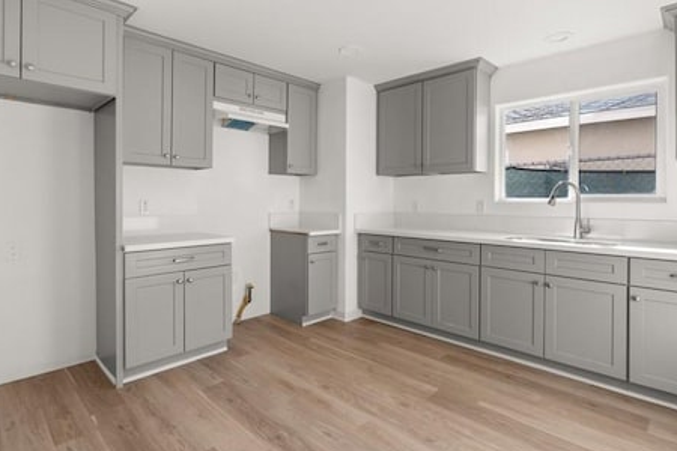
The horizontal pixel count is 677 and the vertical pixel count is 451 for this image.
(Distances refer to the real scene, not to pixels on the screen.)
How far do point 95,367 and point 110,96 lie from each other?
73.0 inches

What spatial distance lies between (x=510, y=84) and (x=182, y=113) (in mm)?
2791

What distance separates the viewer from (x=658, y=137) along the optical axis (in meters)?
2.89

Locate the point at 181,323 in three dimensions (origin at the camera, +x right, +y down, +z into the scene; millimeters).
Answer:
(-1106, 685, 2929)

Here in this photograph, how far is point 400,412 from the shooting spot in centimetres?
235

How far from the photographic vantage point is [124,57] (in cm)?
277

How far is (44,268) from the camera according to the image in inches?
110

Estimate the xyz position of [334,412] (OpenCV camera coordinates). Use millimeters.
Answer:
(-20, 1039, 2348)

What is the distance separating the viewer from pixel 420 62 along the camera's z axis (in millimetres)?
3486

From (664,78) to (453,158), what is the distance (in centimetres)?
157

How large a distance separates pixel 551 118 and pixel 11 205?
13.4 feet

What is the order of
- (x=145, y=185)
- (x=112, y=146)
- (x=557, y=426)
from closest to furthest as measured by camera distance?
(x=557, y=426) → (x=112, y=146) → (x=145, y=185)

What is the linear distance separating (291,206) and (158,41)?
2022 mm

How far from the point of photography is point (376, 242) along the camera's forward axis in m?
3.92

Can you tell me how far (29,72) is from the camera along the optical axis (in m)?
2.17

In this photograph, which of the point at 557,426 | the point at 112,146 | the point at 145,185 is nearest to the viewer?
the point at 557,426

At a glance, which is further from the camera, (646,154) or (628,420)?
(646,154)

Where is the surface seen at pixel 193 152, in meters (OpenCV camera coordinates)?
(-1.14, -0.58, 3.17)

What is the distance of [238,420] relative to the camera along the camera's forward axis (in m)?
2.27

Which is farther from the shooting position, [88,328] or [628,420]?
[88,328]

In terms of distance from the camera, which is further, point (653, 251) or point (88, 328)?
point (88, 328)

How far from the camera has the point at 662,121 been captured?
9.38 feet

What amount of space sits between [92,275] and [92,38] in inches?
64.4
